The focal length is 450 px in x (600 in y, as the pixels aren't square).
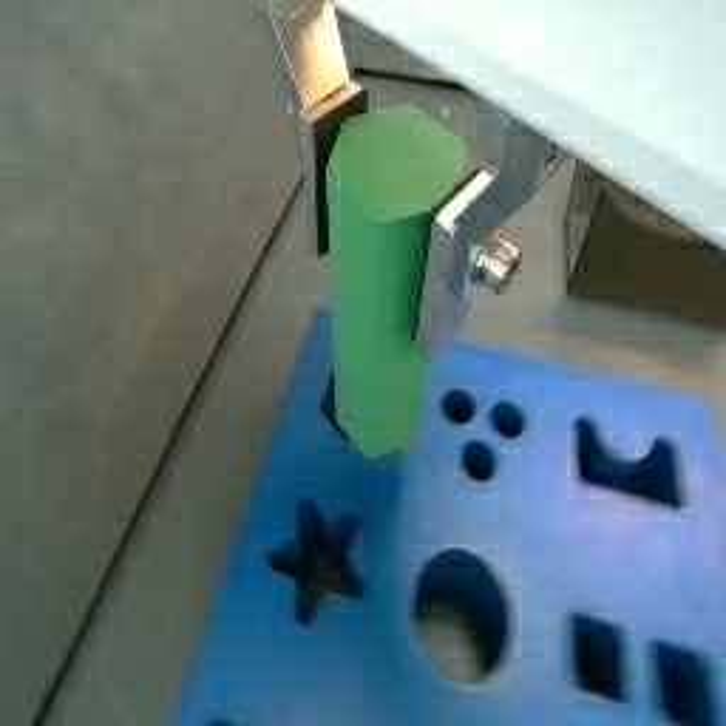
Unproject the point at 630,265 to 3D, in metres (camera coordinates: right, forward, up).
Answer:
(0.202, 0.322, 0.055)

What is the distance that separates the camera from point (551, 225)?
1.292 ft

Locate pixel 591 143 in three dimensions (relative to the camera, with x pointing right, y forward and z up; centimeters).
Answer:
(3.7, 6.9, 2.6)

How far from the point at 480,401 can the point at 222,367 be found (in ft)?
0.616

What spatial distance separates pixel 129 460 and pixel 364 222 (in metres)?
0.219

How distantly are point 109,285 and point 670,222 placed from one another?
0.373 metres

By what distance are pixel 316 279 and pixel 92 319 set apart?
16.8 centimetres

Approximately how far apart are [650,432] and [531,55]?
0.217 m

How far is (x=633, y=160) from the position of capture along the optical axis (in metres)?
0.066

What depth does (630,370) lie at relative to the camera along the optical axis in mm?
315

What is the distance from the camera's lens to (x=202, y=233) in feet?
1.107

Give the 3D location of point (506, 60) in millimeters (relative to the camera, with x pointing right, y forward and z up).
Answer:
(25, 73, 38)

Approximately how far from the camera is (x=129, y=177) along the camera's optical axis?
0.297 metres

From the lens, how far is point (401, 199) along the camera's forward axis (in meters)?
0.120

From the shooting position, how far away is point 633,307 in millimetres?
341

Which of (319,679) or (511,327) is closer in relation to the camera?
(319,679)

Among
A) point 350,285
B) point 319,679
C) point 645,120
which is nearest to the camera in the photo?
point 645,120

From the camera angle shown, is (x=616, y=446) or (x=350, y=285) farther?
(x=616, y=446)

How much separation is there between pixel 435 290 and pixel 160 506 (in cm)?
22.5

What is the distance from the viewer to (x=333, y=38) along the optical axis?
5.25 inches

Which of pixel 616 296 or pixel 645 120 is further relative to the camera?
pixel 616 296

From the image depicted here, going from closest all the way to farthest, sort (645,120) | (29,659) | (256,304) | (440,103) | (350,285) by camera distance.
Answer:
(645,120) < (350,285) < (29,659) < (256,304) < (440,103)

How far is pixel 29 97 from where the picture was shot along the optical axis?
261 millimetres
